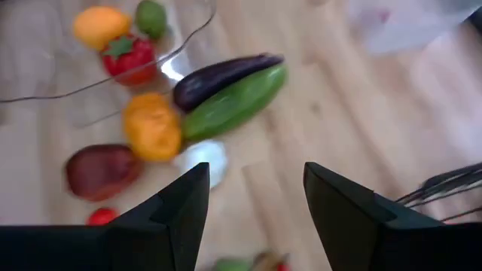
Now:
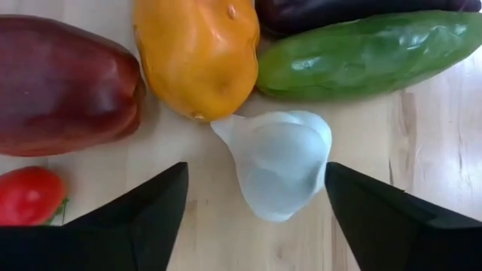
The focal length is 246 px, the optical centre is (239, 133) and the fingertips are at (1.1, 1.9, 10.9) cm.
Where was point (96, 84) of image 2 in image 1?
[117, 162]
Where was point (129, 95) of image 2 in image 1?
[130, 162]
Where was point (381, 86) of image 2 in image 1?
[247, 115]
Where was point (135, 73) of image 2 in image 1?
[130, 153]
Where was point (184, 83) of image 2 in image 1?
[147, 149]
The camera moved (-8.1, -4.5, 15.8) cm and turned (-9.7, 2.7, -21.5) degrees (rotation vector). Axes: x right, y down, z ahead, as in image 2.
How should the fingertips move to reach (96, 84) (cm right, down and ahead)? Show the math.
Same point in image 1: (117, 162)
Lens distortion: small
Without the rotation = (117, 162) rotated by (9.7, -2.7, 21.5) degrees = (107, 71)
Parallax in y = 71 − 84 = -13 px
Pixels from centre = 71 − 133 = -62 px
Depth = (focal length × move down − pixels from centre × move ahead) ÷ parallax = (246 × (-4.5) − (-62) × 15.8) ÷ (-13) = (-1107 − (-979.6)) ÷ (-13) = -127.4 ÷ (-13) = 9.8 cm
Right of the camera = (x − centre x) × depth ÷ focal length = (96 − 239) × 9.8 ÷ 246 = -5.7 cm
Down from the camera = (y − centre y) × depth ÷ focal length = (84 − 133) × 9.8 ÷ 246 = -2.0 cm
From the fingertips = (right, down, depth) − fingertips = (-5.7, -2.0, 9.8) − (1.1, 1.9, 10.9) = (-6.8, -3.9, -1.1) cm
Would closing now pinch that exact spot? no
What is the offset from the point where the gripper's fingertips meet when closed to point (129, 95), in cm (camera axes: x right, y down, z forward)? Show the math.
Same point in image 1: (130, 162)
Lens distortion: small
Without the rotation = (130, 162) rotated by (9.7, -2.7, 21.5) degrees = (120, 76)
Parallax in y = 76 − 95 = -19 px
Pixels from centre = 76 − 133 = -57 px
Depth = (focal length × move down − pixels from centre × move ahead) ÷ parallax = (246 × (-4.5) − (-57) × 15.8) ÷ (-19) = (-1107 − (-900.6)) ÷ (-19) = -206.4 ÷ (-19) = 10.9 cm
Right of the camera = (x − centre x) × depth ÷ focal length = (129 − 239) × 10.9 ÷ 246 = -4.9 cm
Down from the camera = (y − centre y) × depth ÷ focal length = (95 − 133) × 10.9 ÷ 246 = -1.7 cm
From the fingertips = (right, down, depth) − fingertips = (-4.9, -1.7, 10.9) − (1.1, 1.9, 10.9) = (-6.0, -3.6, 0.0) cm
Would closing now pinch that exact spot? no
